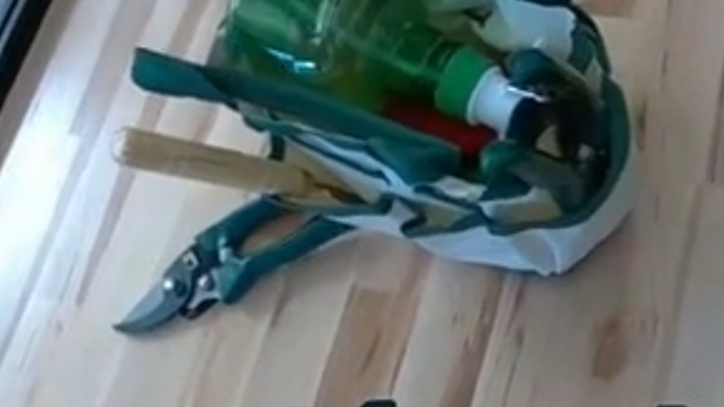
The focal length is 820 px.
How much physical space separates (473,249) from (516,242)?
0.030m

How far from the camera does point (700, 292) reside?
400 millimetres

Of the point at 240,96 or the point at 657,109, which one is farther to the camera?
the point at 657,109

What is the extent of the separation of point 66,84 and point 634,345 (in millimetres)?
447

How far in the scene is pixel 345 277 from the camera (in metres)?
0.478

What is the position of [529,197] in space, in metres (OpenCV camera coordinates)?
(0.069, -0.002, 0.334)

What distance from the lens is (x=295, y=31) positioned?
364mm

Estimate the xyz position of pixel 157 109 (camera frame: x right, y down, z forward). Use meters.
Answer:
(-0.138, -0.062, 0.587)

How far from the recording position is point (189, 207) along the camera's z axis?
1.774 ft

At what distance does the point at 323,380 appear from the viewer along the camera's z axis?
0.454 metres

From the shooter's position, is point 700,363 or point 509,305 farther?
point 509,305

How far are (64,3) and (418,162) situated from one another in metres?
0.438

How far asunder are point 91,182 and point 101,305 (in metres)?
0.094

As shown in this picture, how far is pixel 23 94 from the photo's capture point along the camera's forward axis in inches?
25.19

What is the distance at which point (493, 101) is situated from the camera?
1.124 feet

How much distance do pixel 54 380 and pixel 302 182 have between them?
24.3cm

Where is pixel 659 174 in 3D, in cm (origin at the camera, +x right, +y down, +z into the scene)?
(16.3, -1.6, 43.6)

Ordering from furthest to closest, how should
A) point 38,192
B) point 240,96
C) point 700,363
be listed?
point 38,192 → point 700,363 → point 240,96

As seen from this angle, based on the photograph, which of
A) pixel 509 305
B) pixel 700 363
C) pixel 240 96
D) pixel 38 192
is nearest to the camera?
pixel 240 96

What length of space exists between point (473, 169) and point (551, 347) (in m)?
0.130

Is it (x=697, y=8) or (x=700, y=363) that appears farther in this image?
(x=697, y=8)

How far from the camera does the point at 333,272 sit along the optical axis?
0.482 metres

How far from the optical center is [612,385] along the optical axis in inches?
15.57
